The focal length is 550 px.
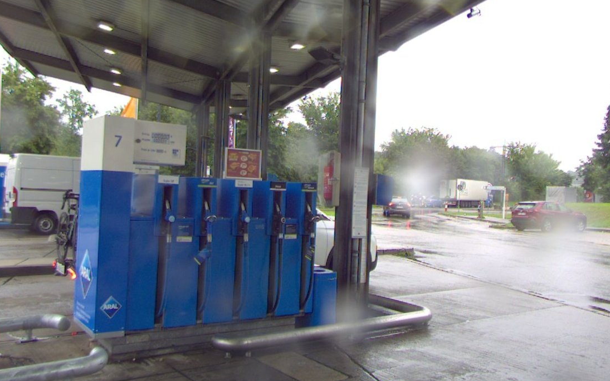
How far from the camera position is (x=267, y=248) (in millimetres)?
5566

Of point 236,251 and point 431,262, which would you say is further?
point 431,262

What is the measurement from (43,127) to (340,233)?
4001 cm

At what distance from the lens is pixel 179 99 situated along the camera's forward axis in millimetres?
25835

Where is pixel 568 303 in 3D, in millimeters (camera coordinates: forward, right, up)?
(7784, 3561, -1478)

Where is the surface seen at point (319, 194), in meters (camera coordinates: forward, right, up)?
(6.34, 0.16, -0.04)

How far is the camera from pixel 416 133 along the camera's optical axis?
7687cm

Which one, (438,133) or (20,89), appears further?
(438,133)

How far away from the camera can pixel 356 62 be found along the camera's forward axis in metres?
6.49

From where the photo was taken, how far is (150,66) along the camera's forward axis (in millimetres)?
19281

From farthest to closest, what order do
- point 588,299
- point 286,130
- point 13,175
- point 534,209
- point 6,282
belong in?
point 286,130 → point 534,209 → point 13,175 → point 588,299 → point 6,282

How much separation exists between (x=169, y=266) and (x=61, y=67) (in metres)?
20.5

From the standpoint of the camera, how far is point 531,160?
265 feet

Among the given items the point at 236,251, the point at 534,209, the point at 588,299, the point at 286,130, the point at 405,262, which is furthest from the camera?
the point at 286,130

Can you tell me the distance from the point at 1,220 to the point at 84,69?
246 inches

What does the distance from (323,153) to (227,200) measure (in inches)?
66.7

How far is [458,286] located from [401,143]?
68520 mm

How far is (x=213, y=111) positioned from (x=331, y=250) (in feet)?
39.6

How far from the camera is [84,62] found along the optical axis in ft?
66.2

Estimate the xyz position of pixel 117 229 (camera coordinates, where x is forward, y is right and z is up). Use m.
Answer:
(4.55, -1.59, -0.32)

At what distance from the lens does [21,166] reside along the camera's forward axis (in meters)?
16.2

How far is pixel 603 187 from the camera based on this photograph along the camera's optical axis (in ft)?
157
